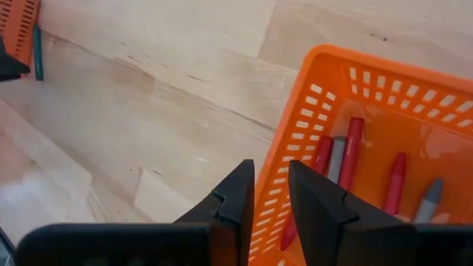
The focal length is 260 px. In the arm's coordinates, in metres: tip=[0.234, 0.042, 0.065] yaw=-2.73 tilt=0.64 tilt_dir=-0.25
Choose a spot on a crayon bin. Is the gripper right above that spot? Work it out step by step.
Crayon bin: at (430, 112)
Spot straight below the gripper: (320, 155)
Error right in the picture ≈ 0.061 m
Error up in the picture ≈ 0.028 m
Picture right, in the arm's axes = (cos(yaw), sin(yaw)) = (cos(-2.73), sin(-2.73)) = (-0.916, -0.400)
Picture up, in the arm's axes = (-sin(yaw), cos(yaw)) = (0.400, -0.916)
Move = error right · picture right + error up · picture up = 0.061 · (-0.916, -0.400) + 0.028 · (0.400, -0.916) = (-0.045, -0.050) m
Target = tip + move = (0.234, 0.042) + (-0.045, -0.050) = (0.189, -0.008) m
Length of the move = √((-0.045)² + (-0.050)²) = 0.067 m
Lined up (within 0.02 m)? 0.067 ≥ 0.02, so no
